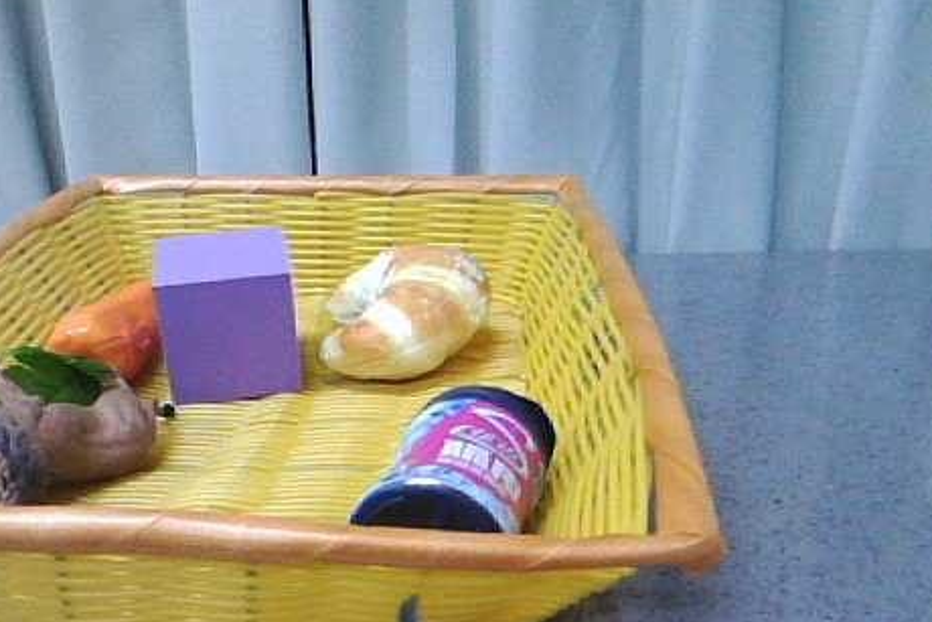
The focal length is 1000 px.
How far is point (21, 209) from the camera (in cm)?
76.1
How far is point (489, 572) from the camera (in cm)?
23.0
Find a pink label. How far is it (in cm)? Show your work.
Location: (481, 440)
Edge pixels: (431, 425), (539, 476)
Size in pixels = √((539 − 431)² + (476 − 425)²) = 119 px
Real size ≈ 3.7 cm
Distance from the camera = focal length × real size / size in pixels = 1000 × 3.7 / 119 = 31.1 cm
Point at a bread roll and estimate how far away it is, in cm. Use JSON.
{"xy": [412, 304], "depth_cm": 45.0}
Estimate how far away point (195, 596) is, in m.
0.242
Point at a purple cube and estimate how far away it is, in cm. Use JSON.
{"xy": [223, 284], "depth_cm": 42.9}
